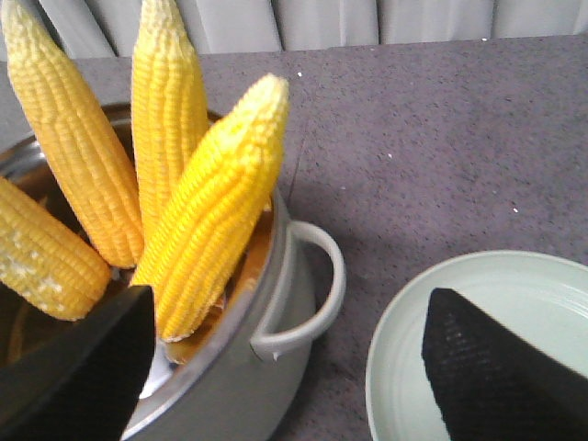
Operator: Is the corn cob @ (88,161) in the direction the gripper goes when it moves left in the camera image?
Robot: yes
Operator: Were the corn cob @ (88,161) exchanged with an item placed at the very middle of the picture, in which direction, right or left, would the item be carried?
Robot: left
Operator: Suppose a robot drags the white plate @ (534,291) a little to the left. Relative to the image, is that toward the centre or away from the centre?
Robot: toward the centre
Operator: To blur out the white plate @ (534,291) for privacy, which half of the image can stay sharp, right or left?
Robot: left
